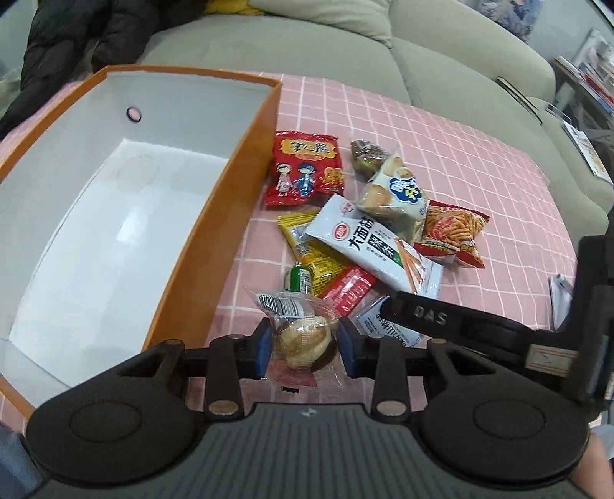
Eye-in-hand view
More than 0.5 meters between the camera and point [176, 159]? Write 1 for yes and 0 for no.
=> 0
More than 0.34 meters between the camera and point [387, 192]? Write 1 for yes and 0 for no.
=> 0
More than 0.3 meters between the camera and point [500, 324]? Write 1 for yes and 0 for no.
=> 0
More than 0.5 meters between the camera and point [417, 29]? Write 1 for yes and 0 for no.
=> 1
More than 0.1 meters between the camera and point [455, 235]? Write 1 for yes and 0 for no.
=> 1
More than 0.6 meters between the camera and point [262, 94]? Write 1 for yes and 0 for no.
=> 0
